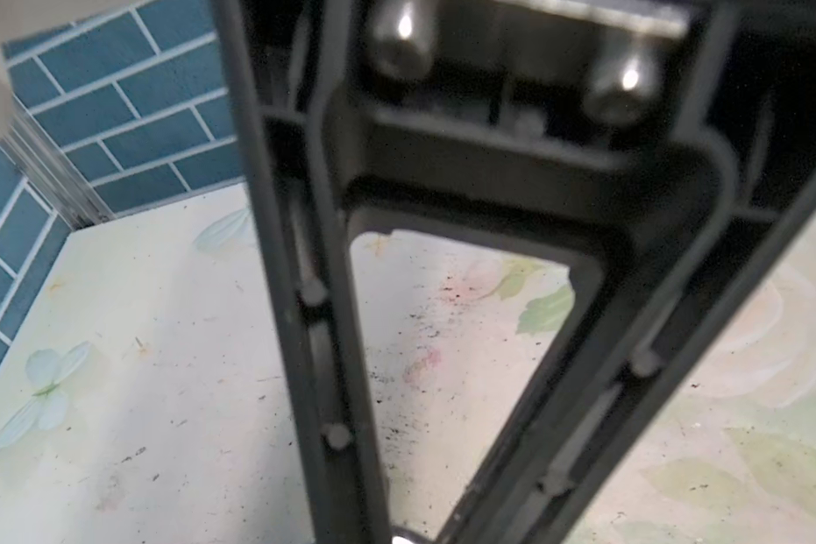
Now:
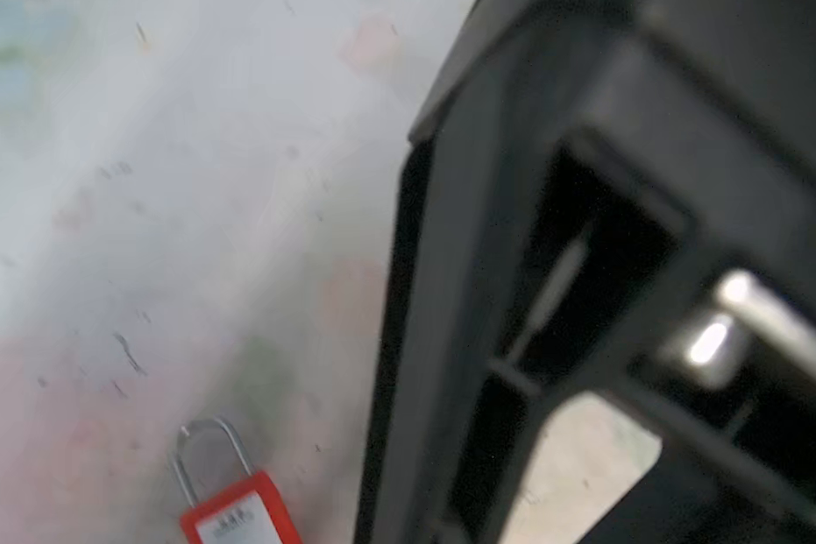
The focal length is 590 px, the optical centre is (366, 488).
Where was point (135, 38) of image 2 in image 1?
[135, 347]
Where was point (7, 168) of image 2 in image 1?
[59, 476]
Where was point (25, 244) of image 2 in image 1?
[79, 532]
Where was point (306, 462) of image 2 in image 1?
out of view
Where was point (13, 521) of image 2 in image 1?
out of view
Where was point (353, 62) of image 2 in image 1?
hidden
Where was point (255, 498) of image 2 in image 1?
out of view
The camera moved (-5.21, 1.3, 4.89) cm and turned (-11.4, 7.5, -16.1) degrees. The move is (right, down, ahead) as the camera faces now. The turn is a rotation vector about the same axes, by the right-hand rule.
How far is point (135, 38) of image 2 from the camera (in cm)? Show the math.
In image 1: (135, 347)
Lens distortion: small, but non-square pixels can throw off triangulation
Estimated depth ≈ 38.3 cm
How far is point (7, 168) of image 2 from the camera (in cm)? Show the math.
In image 1: (59, 476)
Lens distortion: small, but non-square pixels can throw off triangulation
Estimated depth ≈ 35.4 cm
